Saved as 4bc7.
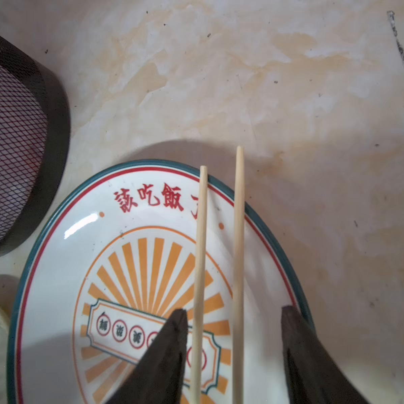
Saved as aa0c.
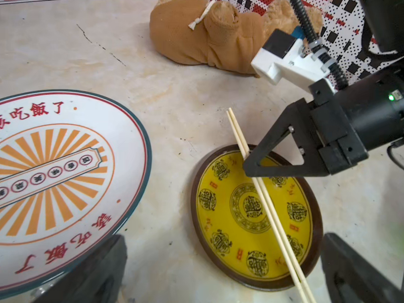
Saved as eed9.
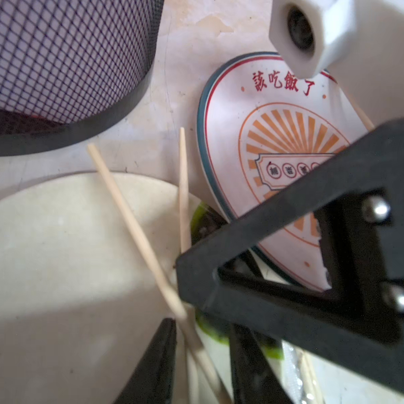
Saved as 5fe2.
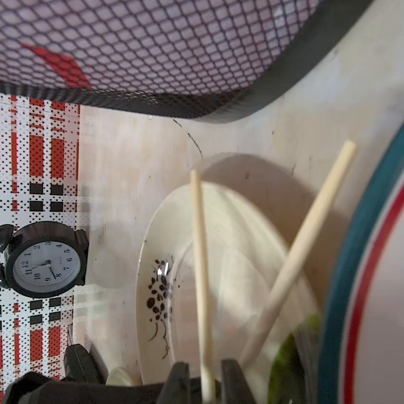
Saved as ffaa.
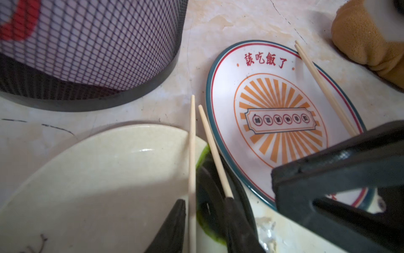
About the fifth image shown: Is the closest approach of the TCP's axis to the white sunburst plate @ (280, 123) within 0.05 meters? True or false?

false

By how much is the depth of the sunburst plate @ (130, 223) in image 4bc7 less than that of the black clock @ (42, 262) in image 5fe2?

0.248 meters

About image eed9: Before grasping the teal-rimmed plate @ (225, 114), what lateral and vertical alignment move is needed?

0.018 meters to the right, then 0.065 meters up

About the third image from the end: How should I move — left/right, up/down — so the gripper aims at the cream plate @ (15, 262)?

0.081 meters to the left, then 0.021 meters up

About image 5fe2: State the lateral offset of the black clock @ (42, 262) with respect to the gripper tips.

0.234 meters to the left

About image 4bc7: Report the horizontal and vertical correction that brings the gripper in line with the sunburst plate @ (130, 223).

0.070 meters to the left, then 0.005 meters up

